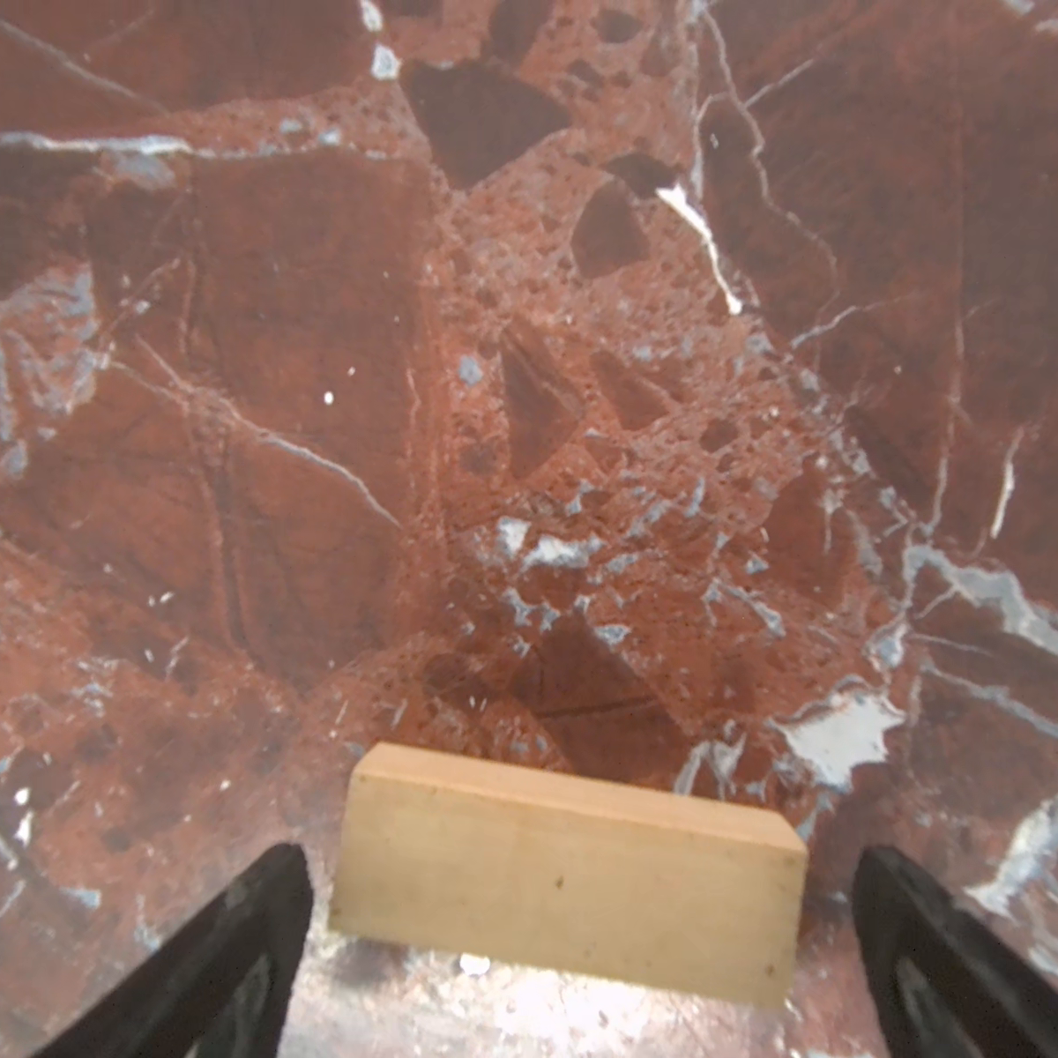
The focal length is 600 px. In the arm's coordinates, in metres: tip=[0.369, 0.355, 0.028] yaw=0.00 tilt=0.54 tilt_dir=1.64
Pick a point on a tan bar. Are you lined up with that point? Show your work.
Tan bar: at (567, 880)
Where the gripper would land: (568, 870)
Gap right in the picture ≈ 0.000 m
Gap up in the picture ≈ -0.001 m
Picture right, in the arm's axes = (cos(yaw), sin(yaw)) = (cos(0.00), sin(0.00)) = (1.000, 0.000)
Picture up, in the arm's axes = (-sin(yaw), cos(yaw)) = (0.000, 1.000)
Move = gap right × picture right + gap up × picture up = 0.000 × (1.000, 0.000) + (-0.001) × (0.000, 1.000) = (0.000, -0.001) m
New position = tip + move = (0.369, 0.355) + (0.000, -0.001) = (0.369, 0.354) m
Length of the move = √(0.000² + (-0.001)²) = 0.001 m
Lined up (within 0.02 m)? 0.001 < 0.02, so yes
